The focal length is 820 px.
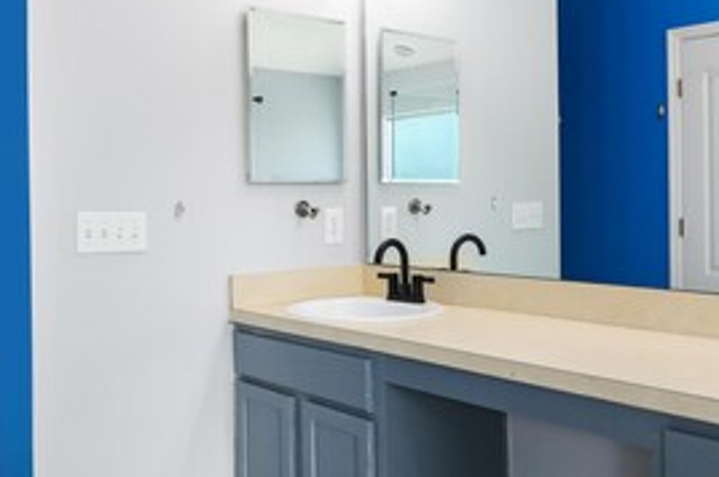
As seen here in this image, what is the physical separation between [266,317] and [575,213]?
37.4 inches

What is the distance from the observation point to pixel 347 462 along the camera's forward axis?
2.22 meters

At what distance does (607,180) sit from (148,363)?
4.67ft

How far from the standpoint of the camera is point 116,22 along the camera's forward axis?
2329mm

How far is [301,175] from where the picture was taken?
2.78 m

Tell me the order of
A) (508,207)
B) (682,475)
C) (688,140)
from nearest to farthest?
(682,475), (688,140), (508,207)

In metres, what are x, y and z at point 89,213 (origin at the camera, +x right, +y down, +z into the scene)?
(-0.78, -0.08, 2.30)

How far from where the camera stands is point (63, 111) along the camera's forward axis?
2.23 metres

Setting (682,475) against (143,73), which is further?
(143,73)

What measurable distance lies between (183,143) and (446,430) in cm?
115

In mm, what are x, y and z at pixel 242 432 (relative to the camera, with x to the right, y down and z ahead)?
(-379, 617, 2628)

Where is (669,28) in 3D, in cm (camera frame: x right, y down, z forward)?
(79, -54, 212)

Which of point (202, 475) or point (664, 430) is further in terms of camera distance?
point (202, 475)

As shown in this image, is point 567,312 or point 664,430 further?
point 567,312

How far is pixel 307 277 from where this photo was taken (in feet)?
9.27

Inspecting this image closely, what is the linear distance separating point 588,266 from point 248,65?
1228 millimetres

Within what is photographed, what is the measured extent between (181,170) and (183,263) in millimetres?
291

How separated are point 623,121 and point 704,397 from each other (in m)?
0.95

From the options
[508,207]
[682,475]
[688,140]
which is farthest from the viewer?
[508,207]

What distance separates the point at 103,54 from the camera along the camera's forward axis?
90.8 inches

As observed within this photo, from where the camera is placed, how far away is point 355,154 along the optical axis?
297 centimetres

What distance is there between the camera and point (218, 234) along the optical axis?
260cm

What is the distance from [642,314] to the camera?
7.12 ft
